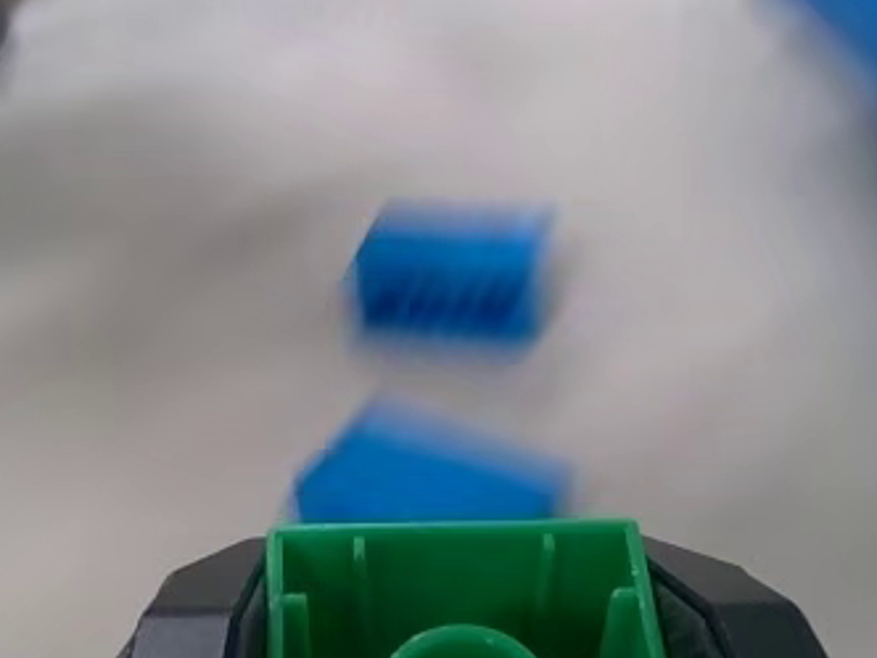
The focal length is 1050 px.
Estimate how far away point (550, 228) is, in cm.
22.8
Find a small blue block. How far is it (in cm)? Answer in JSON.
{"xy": [442, 268], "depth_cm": 19.0}
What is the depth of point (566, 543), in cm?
8.5
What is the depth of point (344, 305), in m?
0.217
